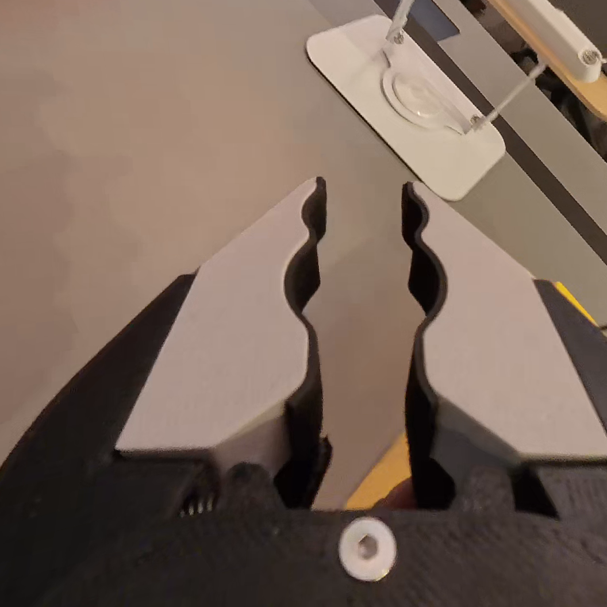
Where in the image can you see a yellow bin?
(572, 294)

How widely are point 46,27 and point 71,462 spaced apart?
0.39 meters

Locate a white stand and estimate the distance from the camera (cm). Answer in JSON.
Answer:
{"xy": [404, 103], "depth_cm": 45.3}

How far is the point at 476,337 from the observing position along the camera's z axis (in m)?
0.08

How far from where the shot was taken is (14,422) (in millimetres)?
265

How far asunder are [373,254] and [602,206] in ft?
1.25

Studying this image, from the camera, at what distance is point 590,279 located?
0.48 meters

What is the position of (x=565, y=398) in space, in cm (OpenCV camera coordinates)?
(4.1, 1.4, 6.9)

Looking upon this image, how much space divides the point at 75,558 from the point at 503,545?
4.8 cm

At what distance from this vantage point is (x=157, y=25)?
15.02 inches

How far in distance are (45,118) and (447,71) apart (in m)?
0.44

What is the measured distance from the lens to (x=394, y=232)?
39.9cm

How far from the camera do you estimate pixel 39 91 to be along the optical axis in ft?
1.07

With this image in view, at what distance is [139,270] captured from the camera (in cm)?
31.1

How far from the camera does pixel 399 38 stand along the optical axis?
46.8cm

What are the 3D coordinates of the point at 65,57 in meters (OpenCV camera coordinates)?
(-0.170, -0.185, 0.341)
